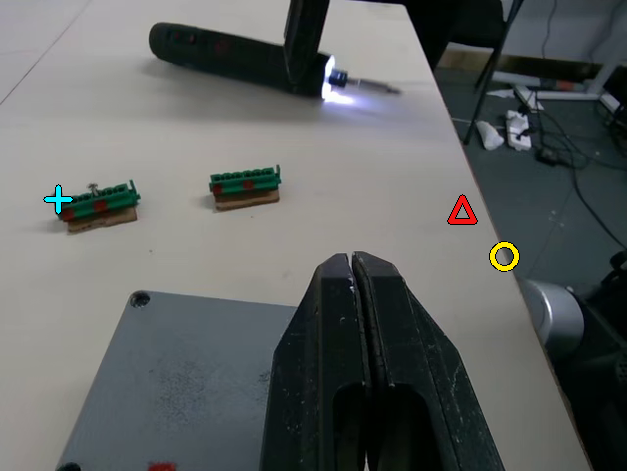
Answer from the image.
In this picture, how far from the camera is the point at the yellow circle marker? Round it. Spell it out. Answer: Twenty-five centimetres.
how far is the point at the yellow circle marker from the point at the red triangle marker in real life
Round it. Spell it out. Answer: Four centimetres.
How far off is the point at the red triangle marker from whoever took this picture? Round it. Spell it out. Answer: Twenty-seven centimetres.
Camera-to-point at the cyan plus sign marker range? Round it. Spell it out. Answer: Twenty-three centimetres.
